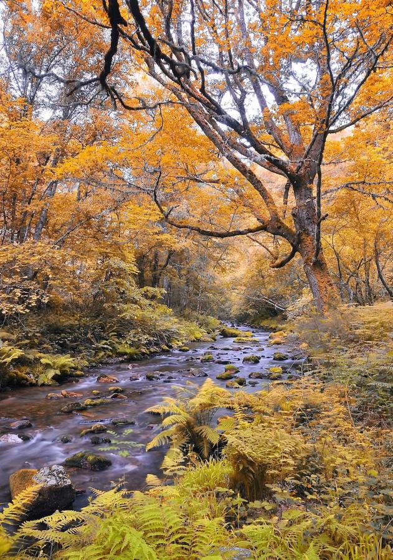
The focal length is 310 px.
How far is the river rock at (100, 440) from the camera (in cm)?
548.0
